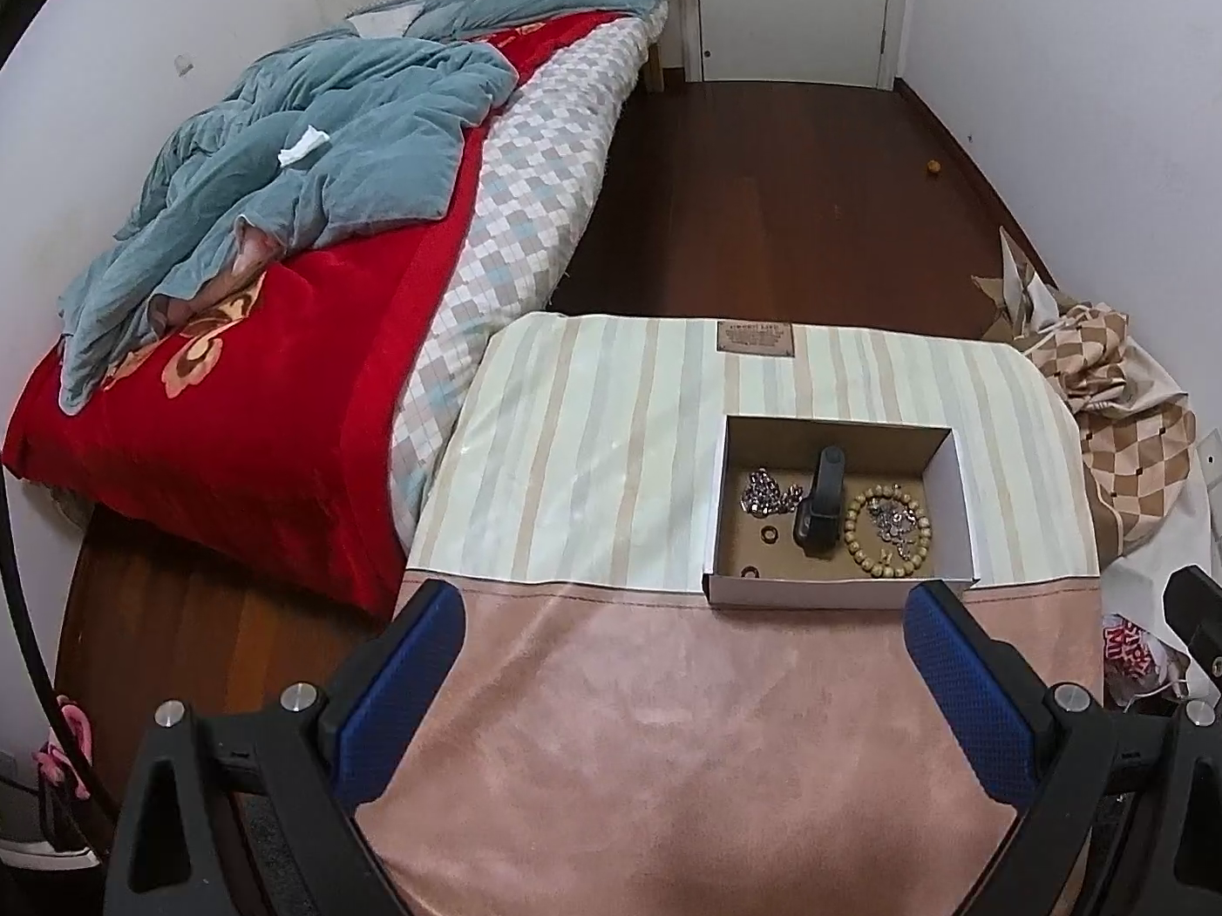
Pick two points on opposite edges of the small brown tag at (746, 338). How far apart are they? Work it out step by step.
Physical size ≈ 7.6 cm
Edges: (717, 337), (793, 340)
Size in pixels = √((793 − 717)² + (340 − 337)²) = 76 px
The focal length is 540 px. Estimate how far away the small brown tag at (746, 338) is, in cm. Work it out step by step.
Depth = focal length × physical size ÷ size in pixels = 540 × 7.6 ÷ 76 = 54.0 cm
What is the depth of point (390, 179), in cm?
58.0
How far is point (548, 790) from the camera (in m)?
0.303
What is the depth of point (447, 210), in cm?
60.5
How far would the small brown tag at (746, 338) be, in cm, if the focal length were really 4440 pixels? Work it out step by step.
Depth = focal length × physical size ÷ size in pixels = 4440 × 7.6 ÷ 76 = 444.0 cm
